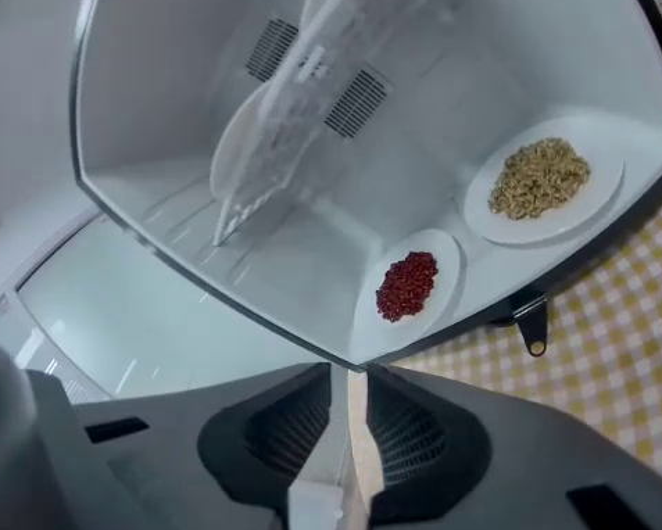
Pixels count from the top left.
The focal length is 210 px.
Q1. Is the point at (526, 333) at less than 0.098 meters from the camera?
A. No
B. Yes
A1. A

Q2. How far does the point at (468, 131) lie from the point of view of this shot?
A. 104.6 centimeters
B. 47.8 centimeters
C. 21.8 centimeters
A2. C

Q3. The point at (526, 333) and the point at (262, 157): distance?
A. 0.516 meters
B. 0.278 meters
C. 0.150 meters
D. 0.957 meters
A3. B

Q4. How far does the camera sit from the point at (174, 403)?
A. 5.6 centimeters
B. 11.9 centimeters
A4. A

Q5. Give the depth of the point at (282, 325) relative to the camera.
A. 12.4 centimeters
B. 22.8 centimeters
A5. B

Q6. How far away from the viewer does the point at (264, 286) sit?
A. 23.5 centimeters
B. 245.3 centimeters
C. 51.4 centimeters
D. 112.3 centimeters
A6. A

